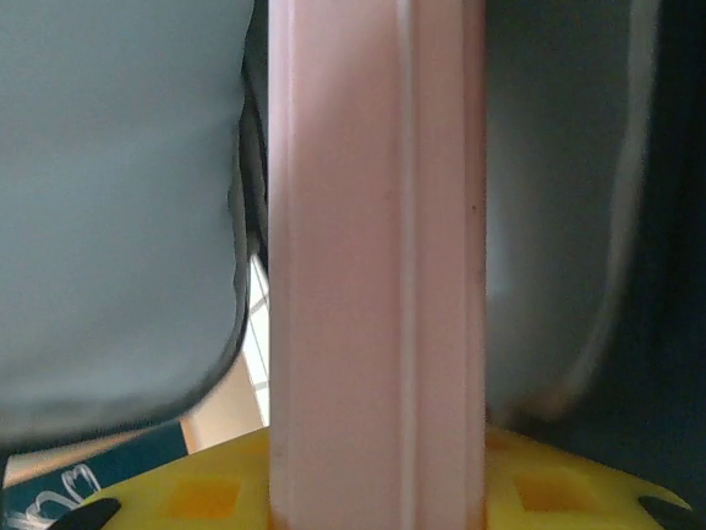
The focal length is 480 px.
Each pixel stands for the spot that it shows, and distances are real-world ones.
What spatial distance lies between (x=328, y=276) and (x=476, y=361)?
2.2 cm

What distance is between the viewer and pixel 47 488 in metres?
0.687

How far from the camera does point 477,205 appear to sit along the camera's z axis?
2.38 inches

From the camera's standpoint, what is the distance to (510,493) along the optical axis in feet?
0.208

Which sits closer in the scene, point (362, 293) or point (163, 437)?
point (362, 293)

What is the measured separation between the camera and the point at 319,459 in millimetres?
57

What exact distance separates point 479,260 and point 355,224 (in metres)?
0.016

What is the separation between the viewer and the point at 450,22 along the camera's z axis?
0.197 ft

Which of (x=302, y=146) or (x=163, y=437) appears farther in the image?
(x=163, y=437)

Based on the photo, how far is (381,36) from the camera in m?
0.060

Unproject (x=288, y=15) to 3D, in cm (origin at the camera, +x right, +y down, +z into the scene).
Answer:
(-0.8, -3.1, 6.1)

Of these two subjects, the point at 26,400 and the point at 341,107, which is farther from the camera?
the point at 26,400

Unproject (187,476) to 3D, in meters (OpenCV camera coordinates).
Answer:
(-0.024, 0.031, 0.070)

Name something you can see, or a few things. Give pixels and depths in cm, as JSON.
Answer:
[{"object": "case", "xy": [377, 276], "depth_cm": 5.9}]

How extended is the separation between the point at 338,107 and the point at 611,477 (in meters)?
0.062

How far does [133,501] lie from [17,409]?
0.254 feet

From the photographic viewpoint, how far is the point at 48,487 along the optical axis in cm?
68.7

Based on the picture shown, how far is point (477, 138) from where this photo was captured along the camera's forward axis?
61 mm
